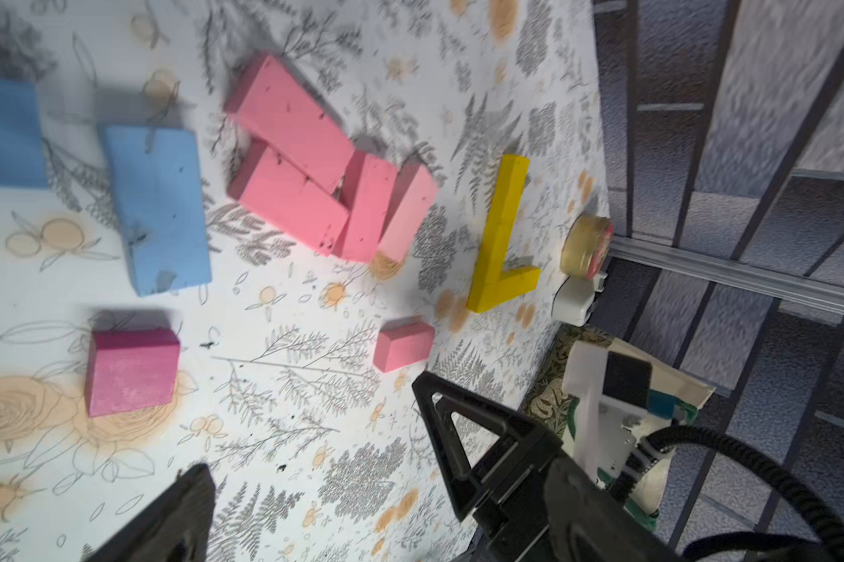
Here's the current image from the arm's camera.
Question: So in this frame, is the gripper off to the right or the left of the magenta cube at [129, 371]?
Answer: right

Question: I'm trying to figure out the layout here. Is the yellow bricks on the left or the right of the magenta cube at [129, 371] in the photo?
Answer: right

Question: Image-space vertical direction of the magenta cube at [129, 371] relative to the yellow bricks: up or down?
Answer: down

Question: in terms of distance from the camera, is the magenta cube at [129, 371] farther or closer than the yellow bricks?
Answer: closer

